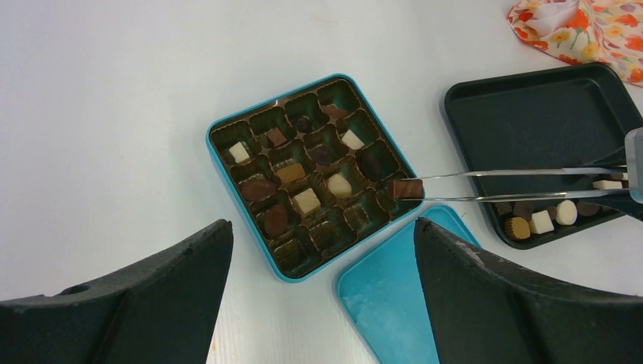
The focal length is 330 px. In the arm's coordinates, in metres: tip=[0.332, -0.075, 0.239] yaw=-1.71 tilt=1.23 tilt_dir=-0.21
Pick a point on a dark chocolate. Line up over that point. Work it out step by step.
Dark chocolate: at (275, 224)
Going straight down, the gripper lands at: (287, 266)
Error right in the picture ≈ -0.015 m
Error up in the picture ≈ 0.042 m
Picture right, in the arm's axes = (cos(yaw), sin(yaw)) = (cos(-1.71), sin(-1.71)) = (-0.139, -0.990)
Picture up, in the arm's axes = (-sin(yaw), cos(yaw)) = (0.990, -0.139)
Move = error right × picture right + error up × picture up = -0.015 × (-0.139, -0.990) + 0.042 × (0.990, -0.139) = (0.044, 0.009) m
New position = tip + move = (0.332, -0.075) + (0.044, 0.009) = (0.376, -0.066) m
Distance to move = √(0.044² + 0.009²) = 0.045 m
Already lined up (within 0.02 m)? 0.045 ≥ 0.02, so no
